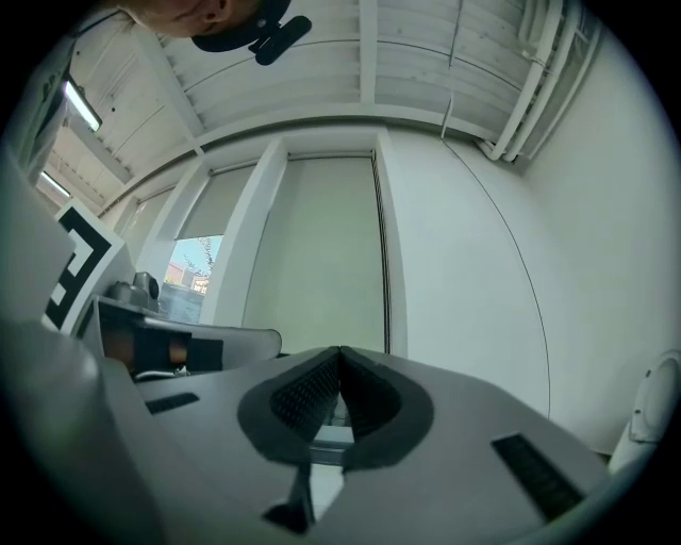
Q: Is the camera more than 600 mm away from the blind at pixel (319, 254)? Answer yes or no.
A: Yes
Q: Is the point at (491, 281) further back in the scene than the point at (362, 228)? Answer yes or no.
A: No
